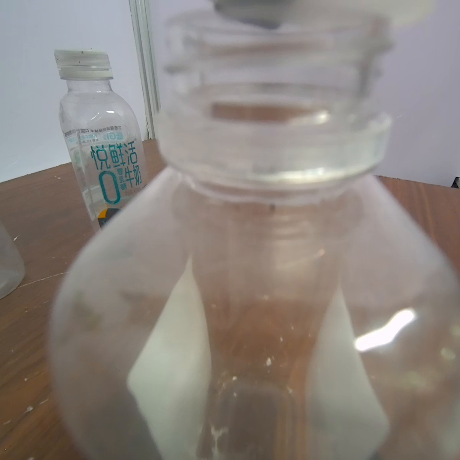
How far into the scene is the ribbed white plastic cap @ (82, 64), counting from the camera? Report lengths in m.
I'd say 0.200 metres.

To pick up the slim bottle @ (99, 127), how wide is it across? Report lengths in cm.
Approximately 6.3 centimetres.

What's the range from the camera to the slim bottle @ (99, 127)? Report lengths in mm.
Around 220 millimetres.

